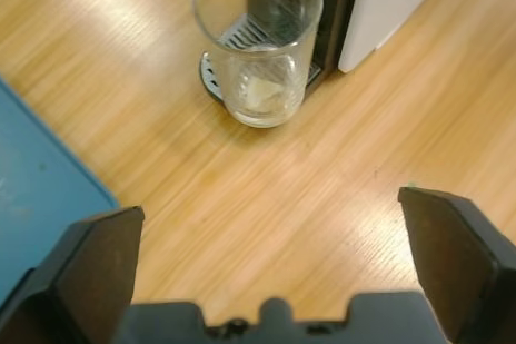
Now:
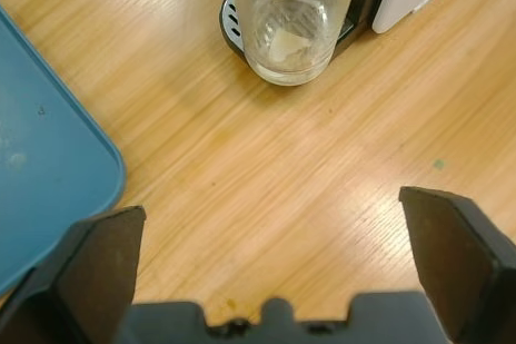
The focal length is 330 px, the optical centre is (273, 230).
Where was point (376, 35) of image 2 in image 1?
[343, 74]
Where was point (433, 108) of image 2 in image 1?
[402, 134]
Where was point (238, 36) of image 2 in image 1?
[217, 87]
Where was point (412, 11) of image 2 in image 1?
[374, 49]
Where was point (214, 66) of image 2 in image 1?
[198, 113]
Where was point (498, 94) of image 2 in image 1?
[462, 116]
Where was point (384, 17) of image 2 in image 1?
[348, 57]
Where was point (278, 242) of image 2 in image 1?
[269, 270]
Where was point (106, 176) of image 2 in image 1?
hidden
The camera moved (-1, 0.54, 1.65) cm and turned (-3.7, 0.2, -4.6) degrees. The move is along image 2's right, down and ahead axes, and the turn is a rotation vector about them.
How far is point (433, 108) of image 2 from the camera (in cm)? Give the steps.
Same point in image 1: (402, 134)
Lens distortion: small
Corrected for the turn = (402, 134) rotated by (3.7, -0.2, 4.6) degrees = (412, 122)
Disparity in x = 412 - 433 = -21 px
Pixels from centre = 412 - 273 = 139 px
Depth = (focal length * move right - pixels from centre * move ahead) / disparity = (330 * (-1) - 139 * 1.65) / (-21) = (-330 - 229.35) / (-21) = -559.35 / (-21) = 26.6 cm
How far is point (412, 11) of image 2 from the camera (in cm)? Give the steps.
Same point in image 1: (374, 49)
Lens distortion: small
Corrected for the turn = (374, 49) rotated by (3.7, -0.2, 4.6) degrees = (392, 30)
Disparity in x = 392 - 412 = -20 px
Pixels from centre = 392 - 273 = 119 px
Depth = (focal length * move right - pixels from centre * move ahead) / disparity = (330 * (-1) - 119 * 1.65) / (-20) = (-330 - 196.35) / (-20) = -526.35 / (-20) = 26.3 cm
